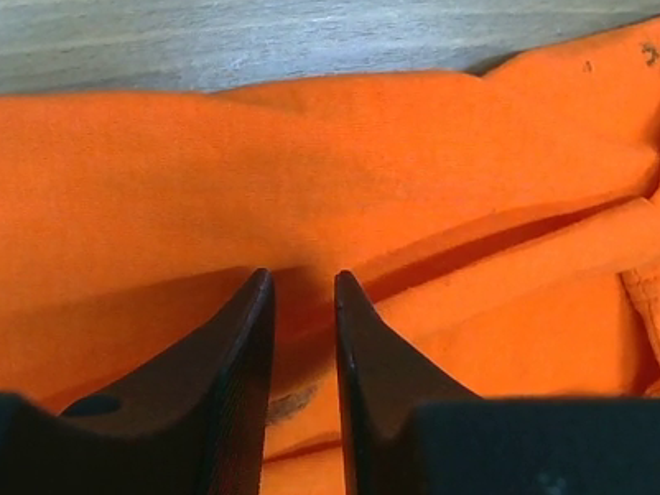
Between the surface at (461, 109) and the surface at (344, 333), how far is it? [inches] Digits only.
3.0
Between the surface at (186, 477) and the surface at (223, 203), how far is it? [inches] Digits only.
3.6
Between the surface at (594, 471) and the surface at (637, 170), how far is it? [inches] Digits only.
6.9
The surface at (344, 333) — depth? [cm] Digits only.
10.7
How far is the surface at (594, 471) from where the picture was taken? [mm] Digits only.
32
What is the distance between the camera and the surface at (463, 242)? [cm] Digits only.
17.6
